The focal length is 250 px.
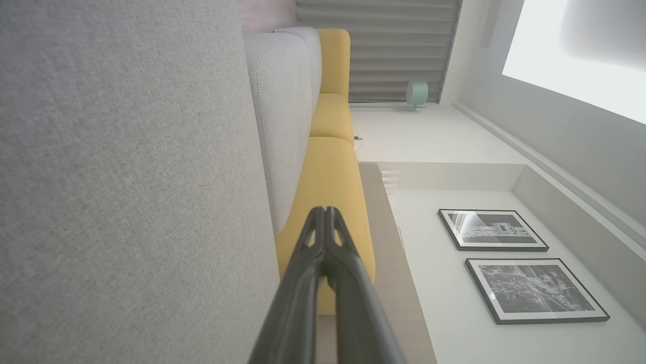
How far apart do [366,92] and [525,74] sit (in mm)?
1938

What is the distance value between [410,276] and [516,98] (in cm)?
255.5

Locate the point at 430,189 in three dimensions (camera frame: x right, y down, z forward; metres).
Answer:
(0.982, -0.033, 2.246)

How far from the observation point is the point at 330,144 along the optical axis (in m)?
1.612

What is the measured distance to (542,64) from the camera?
7.060ft

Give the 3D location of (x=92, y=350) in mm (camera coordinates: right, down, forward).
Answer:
(-131, 90, 132)

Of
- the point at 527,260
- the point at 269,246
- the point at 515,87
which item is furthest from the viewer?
the point at 515,87

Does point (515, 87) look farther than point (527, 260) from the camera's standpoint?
Yes

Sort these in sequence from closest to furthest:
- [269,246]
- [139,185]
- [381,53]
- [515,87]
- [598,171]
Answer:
[139,185] < [269,246] < [598,171] < [515,87] < [381,53]

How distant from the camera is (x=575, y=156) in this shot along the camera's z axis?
6.119ft

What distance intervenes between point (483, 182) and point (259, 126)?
7.412ft

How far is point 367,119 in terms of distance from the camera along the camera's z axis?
3.042 m

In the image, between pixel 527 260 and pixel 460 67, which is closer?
pixel 527 260

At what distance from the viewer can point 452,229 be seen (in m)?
1.773

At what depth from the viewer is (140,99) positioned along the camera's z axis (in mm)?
158

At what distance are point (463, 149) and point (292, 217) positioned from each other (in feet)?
6.720

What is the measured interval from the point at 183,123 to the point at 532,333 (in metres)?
1.656

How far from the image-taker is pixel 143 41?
15.9 centimetres

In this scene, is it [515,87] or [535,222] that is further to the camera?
[515,87]

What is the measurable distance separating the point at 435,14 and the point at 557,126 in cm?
214.7

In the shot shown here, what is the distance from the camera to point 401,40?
331.1 cm

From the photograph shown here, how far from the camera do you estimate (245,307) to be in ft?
1.126

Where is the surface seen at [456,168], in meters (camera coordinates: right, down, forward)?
(1.160, -0.211, 2.123)
